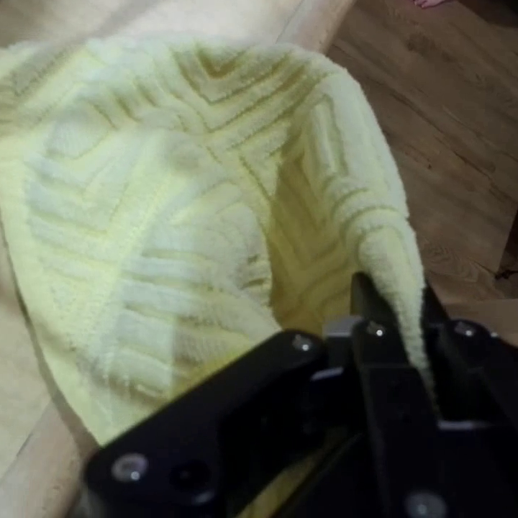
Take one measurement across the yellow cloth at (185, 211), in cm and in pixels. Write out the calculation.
Real size ~ 13.5 cm
Edges: (10, 253), (394, 163)
Apparent size = sqrt((394 - 10)**2 + (253 - 163)**2) = 394 px
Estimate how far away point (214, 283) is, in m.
0.190
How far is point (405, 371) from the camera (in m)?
0.104
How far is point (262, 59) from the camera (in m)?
0.203
